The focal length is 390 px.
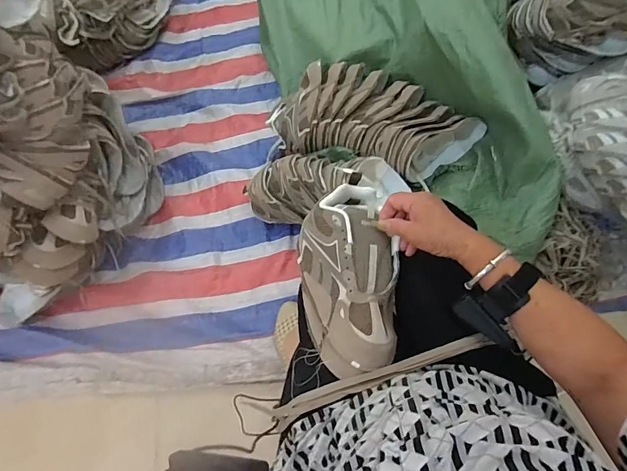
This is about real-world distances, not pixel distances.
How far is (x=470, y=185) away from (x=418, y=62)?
12.44 inches

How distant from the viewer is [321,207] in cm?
52.5

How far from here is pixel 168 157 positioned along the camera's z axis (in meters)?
1.136

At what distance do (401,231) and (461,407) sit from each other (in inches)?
8.20

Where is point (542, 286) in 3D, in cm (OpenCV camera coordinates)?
(24.0, 5.3, 38.4)

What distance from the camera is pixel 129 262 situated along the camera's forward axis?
1036mm

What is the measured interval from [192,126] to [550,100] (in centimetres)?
96.2

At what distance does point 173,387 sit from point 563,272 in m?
0.905

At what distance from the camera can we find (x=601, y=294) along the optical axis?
878mm

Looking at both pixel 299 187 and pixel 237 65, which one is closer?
pixel 299 187

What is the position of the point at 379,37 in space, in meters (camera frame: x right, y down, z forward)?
(0.174, -0.512, 0.993)

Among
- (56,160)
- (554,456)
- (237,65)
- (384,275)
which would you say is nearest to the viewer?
(554,456)

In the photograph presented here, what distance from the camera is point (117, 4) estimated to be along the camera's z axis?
3.798 ft

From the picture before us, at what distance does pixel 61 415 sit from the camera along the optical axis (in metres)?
0.947

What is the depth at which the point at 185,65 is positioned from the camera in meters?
1.301

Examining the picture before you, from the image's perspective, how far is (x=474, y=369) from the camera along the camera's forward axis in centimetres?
44.5

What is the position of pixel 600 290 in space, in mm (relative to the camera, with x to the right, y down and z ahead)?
(691, 132, 870)

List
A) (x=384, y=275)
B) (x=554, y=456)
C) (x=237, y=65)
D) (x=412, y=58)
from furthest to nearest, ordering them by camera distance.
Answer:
1. (x=237, y=65)
2. (x=412, y=58)
3. (x=384, y=275)
4. (x=554, y=456)

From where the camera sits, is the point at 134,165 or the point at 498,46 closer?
the point at 498,46

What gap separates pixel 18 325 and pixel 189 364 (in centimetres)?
42.1

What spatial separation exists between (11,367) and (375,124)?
99.1 cm

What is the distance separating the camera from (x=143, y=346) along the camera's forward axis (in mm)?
974

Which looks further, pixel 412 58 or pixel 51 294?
pixel 51 294
